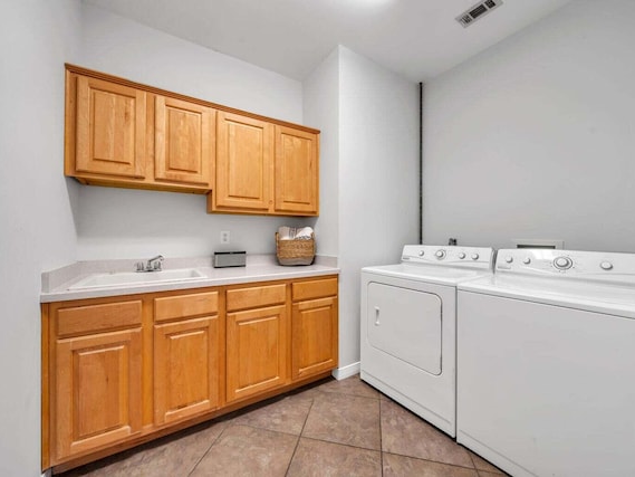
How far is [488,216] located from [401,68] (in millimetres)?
1563

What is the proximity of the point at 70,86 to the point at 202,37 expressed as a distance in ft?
3.46

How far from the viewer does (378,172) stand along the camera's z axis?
240 centimetres

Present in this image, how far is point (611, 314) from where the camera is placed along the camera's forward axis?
39.2 inches

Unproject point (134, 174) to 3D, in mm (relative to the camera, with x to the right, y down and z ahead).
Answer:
(-1132, -394, 1664)

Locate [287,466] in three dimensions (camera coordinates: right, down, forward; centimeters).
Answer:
(-15, 113, 134)

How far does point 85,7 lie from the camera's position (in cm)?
179

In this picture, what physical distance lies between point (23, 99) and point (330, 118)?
1.81 metres

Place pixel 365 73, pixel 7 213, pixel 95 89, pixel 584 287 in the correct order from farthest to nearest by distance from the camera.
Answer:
pixel 365 73, pixel 95 89, pixel 584 287, pixel 7 213

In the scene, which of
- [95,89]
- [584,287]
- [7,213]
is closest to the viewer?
[7,213]

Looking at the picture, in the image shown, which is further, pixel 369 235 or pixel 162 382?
pixel 369 235

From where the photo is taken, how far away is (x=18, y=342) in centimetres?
104

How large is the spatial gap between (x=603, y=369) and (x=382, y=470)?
1046 mm

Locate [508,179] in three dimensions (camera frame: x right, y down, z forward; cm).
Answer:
(151, -47, 210)

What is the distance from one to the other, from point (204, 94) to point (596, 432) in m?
3.01

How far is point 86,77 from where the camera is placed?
1531 mm

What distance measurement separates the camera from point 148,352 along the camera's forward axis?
1421 millimetres

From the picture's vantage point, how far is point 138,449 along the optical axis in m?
1.44

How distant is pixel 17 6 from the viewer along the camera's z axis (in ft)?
3.46

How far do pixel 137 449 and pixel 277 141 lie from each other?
2.16 metres

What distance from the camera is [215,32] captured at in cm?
205

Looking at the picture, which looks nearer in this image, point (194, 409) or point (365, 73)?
point (194, 409)

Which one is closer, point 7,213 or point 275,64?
point 7,213
